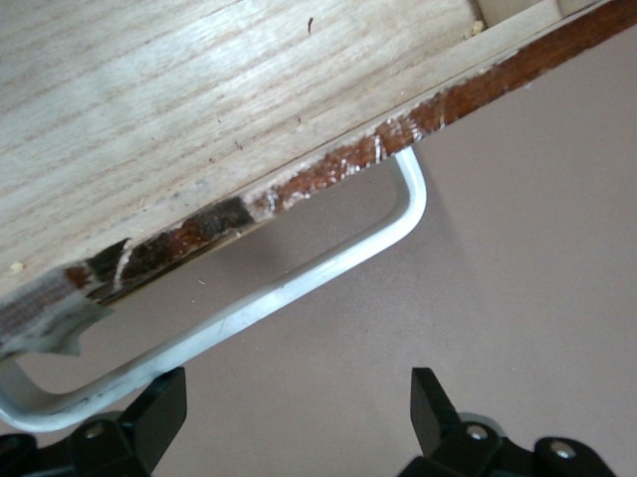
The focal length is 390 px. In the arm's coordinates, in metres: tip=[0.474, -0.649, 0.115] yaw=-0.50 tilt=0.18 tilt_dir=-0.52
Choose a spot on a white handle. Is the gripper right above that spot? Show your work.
White handle: at (32, 409)
Where the gripper would land: (278, 312)
Error right in the picture: about -0.095 m
Error up in the picture: about 0.009 m (measured parallel to the ground, though from here the point appears below the landing spot)
Picture right, in the arm's axes = (cos(yaw), sin(yaw)) = (cos(-0.50), sin(-0.50)) = (0.878, -0.479)
Picture up, in the arm's axes = (-sin(yaw), cos(yaw)) = (0.479, 0.878)
Move = error right * picture right + error up * picture up = -0.095 * (0.878, -0.479) + 0.009 * (0.479, 0.878) = (-0.079, 0.053) m
Goal = tip + move = (0.474, -0.649) + (-0.079, 0.053) = (0.395, -0.596) m
Distance to move = sqrt((-0.079)^2 + 0.053^2) = 0.095 m
Lined up (within 0.02 m)? 0.095 >= 0.02, so no
